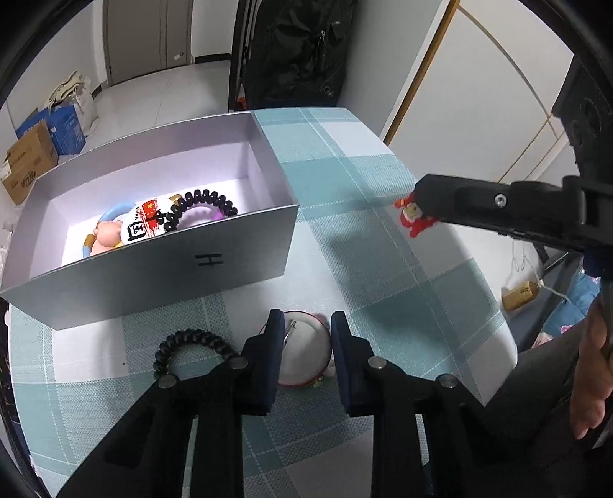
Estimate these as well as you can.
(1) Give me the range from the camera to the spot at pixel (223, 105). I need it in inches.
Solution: That's 40.6 in.
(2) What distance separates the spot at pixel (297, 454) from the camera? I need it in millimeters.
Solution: I'd estimate 95 mm.
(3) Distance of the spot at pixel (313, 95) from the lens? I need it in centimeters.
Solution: Looks like 36.2 cm.
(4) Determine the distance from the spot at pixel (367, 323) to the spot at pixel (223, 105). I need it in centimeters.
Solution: Around 135.0 cm.
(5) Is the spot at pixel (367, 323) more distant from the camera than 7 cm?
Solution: yes
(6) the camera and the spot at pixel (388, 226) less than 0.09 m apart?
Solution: no
